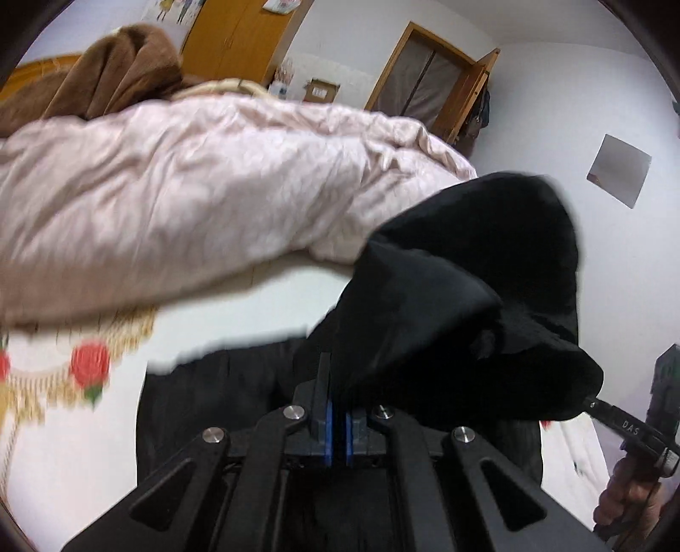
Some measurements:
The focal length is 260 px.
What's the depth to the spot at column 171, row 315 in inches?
11.4
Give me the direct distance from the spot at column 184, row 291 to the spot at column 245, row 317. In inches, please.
3.7
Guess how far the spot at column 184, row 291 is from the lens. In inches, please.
12.5
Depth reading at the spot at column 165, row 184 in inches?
8.9
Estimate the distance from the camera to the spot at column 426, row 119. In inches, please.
94.1
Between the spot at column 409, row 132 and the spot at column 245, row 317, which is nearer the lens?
spot at column 245, row 317
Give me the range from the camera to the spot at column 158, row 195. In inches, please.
8.7
